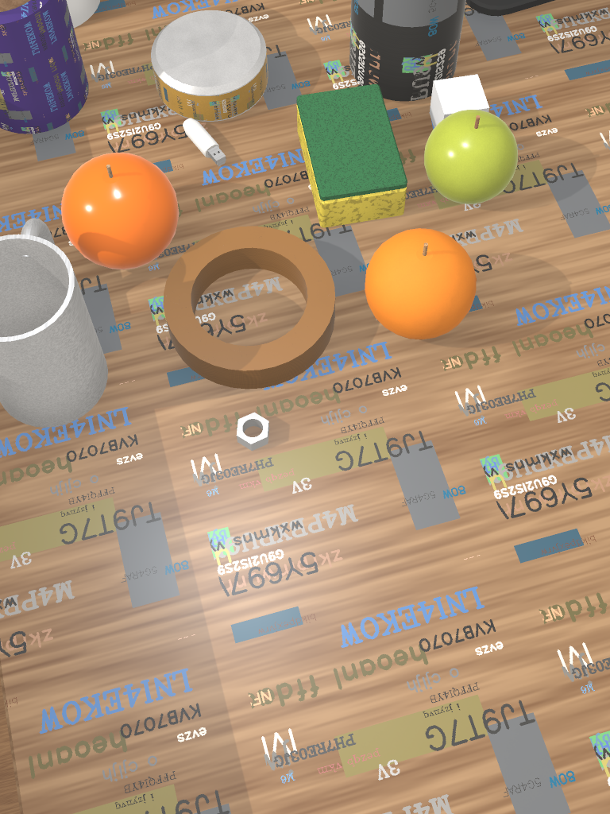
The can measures eight centimetres across.
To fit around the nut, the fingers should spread two centimetres.
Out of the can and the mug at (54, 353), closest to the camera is the mug.
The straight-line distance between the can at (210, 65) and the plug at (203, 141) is six centimetres.
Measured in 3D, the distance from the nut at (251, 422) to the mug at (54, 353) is thirteen centimetres.
